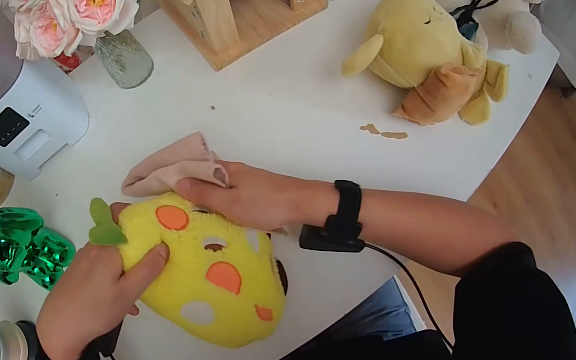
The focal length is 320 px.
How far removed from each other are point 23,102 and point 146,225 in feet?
0.902

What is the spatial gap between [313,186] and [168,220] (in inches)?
5.34

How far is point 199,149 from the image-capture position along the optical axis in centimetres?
29.5

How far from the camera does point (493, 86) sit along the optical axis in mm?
377

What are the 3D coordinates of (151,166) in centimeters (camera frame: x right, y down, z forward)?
(-13.8, -1.3, 30.5)

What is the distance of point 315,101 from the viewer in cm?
44.2

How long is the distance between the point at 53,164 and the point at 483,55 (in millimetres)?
679

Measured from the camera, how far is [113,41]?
14.30 inches

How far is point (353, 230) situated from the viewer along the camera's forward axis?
298 mm

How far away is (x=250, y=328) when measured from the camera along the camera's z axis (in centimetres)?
27.1

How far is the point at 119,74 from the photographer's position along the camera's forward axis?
41.8cm

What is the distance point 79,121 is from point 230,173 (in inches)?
12.13

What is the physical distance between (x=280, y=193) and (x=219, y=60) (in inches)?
10.70

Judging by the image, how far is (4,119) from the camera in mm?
296

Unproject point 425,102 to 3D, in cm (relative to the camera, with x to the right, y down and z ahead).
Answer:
(17.5, -9.0, 36.2)

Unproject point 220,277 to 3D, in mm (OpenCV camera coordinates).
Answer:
(-56, 85, 262)

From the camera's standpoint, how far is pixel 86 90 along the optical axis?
1.507 feet

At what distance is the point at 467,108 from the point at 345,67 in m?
0.214
